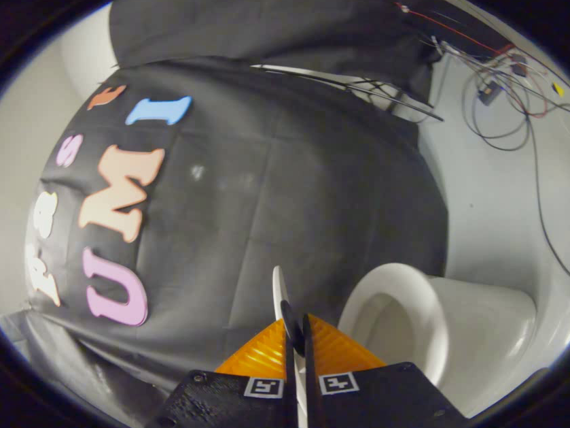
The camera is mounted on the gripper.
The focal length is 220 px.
the spot at pixel (223,299) z distance from camera (centimetres): 55.5
the spot at pixel (147,252) depth from viewpoint (centimetres): 57.0
the spot at pixel (234,328) depth value (centimetres): 54.7
depth reading for the spot at pixel (309,115) (centimetres): 61.9
depth at the spot at pixel (429,226) (centimetres): 57.3
